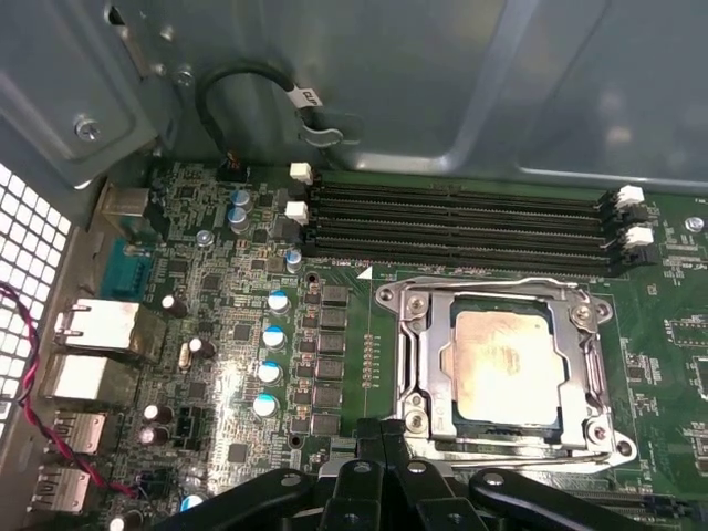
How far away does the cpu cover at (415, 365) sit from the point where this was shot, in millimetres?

174mm

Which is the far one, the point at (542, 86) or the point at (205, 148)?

the point at (205, 148)

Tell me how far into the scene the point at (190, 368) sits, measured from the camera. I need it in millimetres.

175mm

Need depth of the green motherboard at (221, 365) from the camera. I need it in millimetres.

175mm

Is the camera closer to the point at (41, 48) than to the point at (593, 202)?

yes

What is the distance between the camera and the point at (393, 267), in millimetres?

194mm

